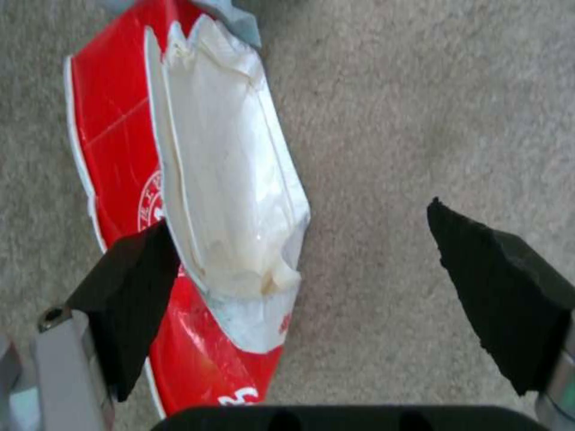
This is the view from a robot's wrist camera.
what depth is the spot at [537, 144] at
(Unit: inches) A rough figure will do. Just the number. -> 5
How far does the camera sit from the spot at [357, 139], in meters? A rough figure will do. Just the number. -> 0.15
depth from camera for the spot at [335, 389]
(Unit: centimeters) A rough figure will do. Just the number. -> 15
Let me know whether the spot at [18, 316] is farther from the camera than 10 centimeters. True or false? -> True.
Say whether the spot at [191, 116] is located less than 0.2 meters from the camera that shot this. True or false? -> True.
